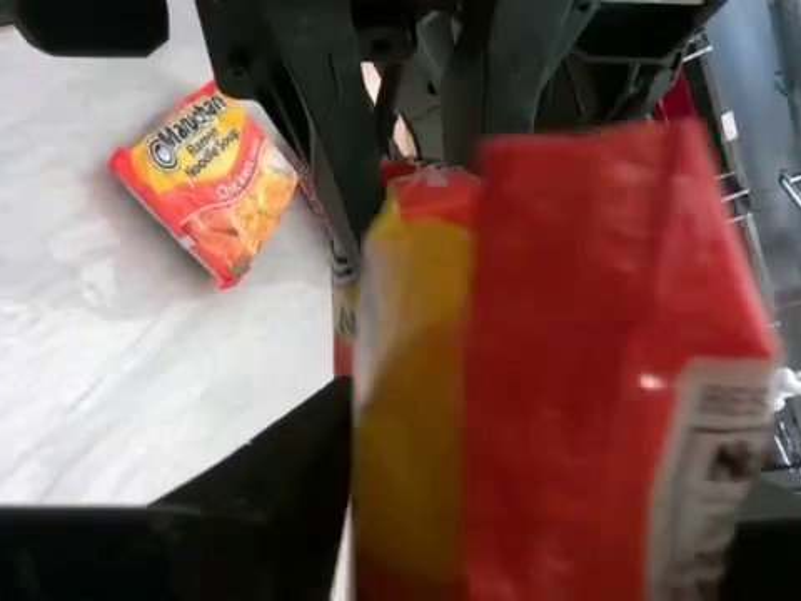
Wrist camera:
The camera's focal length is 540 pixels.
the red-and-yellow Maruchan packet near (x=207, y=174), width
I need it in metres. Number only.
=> 0.104
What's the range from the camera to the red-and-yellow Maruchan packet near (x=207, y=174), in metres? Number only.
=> 0.373
